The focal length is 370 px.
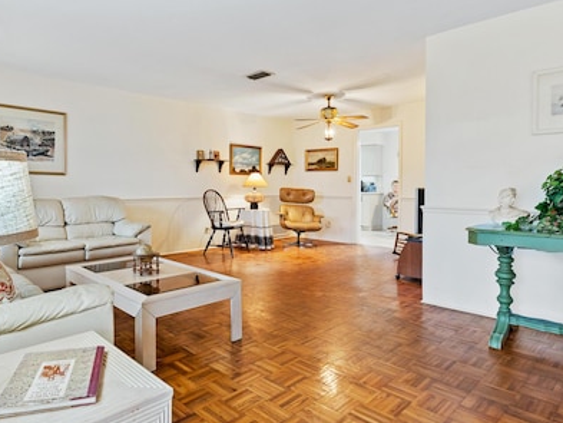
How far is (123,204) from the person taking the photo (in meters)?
4.73

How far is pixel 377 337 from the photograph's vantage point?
2.83m

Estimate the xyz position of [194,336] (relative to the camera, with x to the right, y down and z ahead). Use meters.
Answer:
(-0.65, 0.88, 2.70)

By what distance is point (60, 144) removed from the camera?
425cm

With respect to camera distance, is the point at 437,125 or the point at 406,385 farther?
the point at 437,125

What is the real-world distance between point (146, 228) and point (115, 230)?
1.27 ft

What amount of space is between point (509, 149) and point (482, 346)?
148cm

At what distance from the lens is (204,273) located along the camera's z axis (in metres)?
2.87

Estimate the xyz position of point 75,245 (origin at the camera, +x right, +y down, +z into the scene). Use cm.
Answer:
(-211, 34, 360)

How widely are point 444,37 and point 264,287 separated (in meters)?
2.85

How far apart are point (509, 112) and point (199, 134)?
4.16m

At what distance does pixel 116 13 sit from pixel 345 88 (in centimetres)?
317

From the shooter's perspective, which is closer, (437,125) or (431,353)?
(431,353)

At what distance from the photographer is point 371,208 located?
893cm

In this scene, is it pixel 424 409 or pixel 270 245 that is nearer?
pixel 424 409

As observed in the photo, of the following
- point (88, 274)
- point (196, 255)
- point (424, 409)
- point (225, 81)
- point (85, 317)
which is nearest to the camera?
point (85, 317)

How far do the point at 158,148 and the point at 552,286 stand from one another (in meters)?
4.63

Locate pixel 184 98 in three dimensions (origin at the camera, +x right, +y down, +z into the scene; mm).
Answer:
(-1478, -1699, 5310)

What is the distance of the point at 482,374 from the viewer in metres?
2.38

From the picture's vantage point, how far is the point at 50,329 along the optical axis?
1.43m

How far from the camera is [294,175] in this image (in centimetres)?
769

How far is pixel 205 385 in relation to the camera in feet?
6.82

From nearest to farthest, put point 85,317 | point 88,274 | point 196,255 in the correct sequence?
point 85,317, point 88,274, point 196,255
